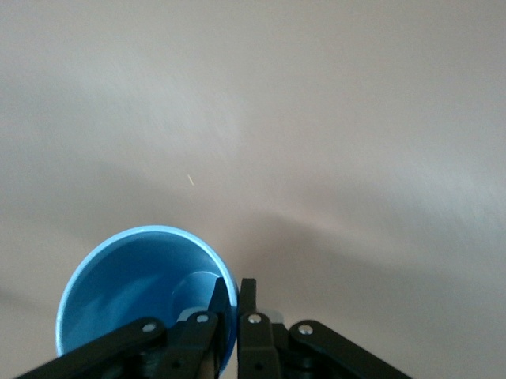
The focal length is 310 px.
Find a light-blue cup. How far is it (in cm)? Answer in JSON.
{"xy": [142, 304], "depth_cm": 18.2}
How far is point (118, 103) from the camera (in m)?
0.29
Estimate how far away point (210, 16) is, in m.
0.28
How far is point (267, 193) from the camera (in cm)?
29.0
